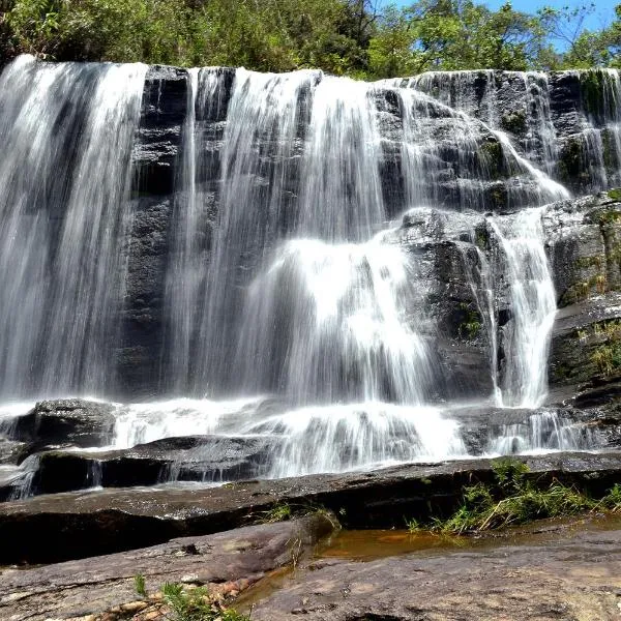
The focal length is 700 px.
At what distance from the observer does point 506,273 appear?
450 inches

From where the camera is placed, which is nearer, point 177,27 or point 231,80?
point 231,80

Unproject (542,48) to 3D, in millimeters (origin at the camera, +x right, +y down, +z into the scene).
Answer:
(8045, -9084, 24406)

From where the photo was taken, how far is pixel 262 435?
8.23 meters

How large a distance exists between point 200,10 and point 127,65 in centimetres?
900

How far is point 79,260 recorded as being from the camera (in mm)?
13023

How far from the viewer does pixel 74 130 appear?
1391 cm

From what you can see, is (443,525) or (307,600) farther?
(443,525)

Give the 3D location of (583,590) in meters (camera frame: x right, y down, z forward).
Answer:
(1.12, 1.15, 2.89)

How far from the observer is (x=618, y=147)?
48.7 ft

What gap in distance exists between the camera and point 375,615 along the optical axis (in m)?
3.03

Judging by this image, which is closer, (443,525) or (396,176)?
(443,525)

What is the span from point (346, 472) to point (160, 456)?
2.24 metres

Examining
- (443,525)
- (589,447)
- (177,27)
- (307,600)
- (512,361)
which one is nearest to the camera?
(307,600)

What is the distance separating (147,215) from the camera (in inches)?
525

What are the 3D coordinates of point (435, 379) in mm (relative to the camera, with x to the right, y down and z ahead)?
(1733, 957, 9797)

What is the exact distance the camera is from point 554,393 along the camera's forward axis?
358 inches

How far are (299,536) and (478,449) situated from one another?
341 cm

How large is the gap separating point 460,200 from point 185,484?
8.65 metres

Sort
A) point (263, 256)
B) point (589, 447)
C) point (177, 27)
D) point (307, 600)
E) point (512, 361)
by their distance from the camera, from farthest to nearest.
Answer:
point (177, 27) > point (263, 256) > point (512, 361) > point (589, 447) > point (307, 600)

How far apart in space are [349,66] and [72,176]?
476 inches

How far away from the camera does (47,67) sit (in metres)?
14.6

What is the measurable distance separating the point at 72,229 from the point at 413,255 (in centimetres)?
646
